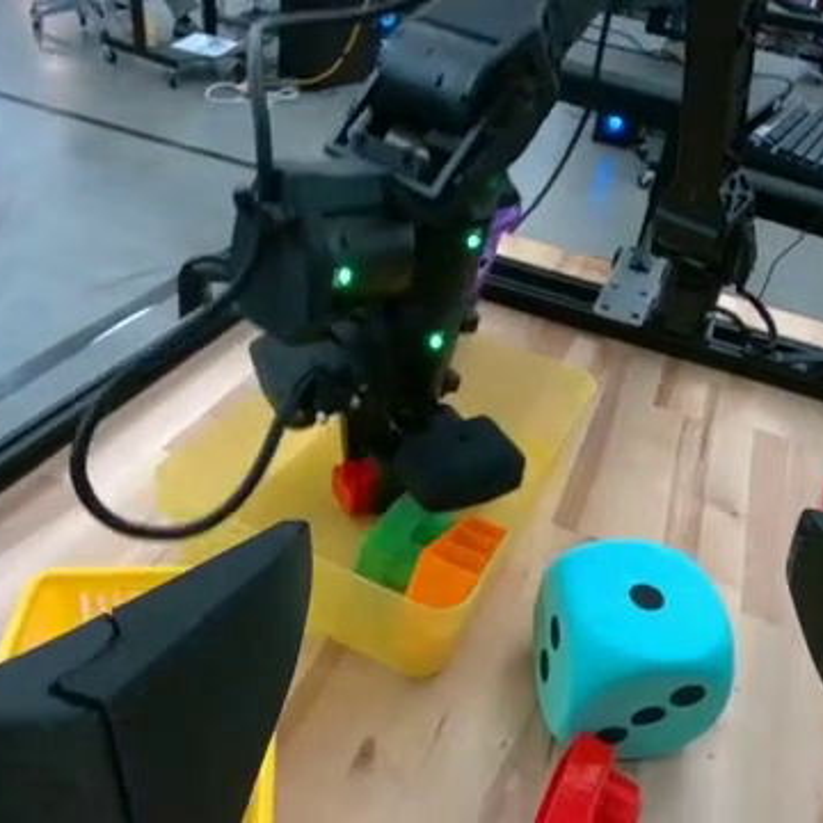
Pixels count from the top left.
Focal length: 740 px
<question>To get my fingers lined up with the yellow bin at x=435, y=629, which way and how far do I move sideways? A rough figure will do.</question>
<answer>left by 3 centimeters</answer>
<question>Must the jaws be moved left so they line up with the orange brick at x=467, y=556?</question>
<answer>yes</answer>
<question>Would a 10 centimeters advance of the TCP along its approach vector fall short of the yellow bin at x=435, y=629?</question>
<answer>yes</answer>
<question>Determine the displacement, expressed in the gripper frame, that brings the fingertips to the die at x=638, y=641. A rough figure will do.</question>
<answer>right by 6 centimeters; down by 15 centimeters; forward by 18 centimeters</answer>
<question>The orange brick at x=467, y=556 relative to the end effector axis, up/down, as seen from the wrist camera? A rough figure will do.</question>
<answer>down by 14 centimeters</answer>
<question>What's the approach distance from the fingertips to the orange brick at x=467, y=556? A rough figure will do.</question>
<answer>24 centimeters</answer>
